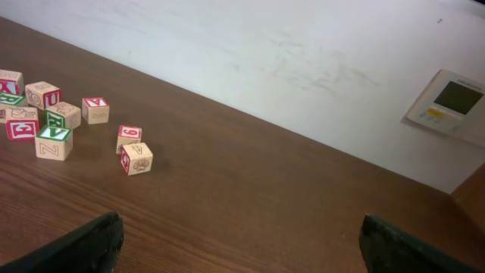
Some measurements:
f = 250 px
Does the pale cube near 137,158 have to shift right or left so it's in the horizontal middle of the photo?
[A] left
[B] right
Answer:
[B]
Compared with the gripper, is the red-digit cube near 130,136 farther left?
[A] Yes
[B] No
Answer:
[A]
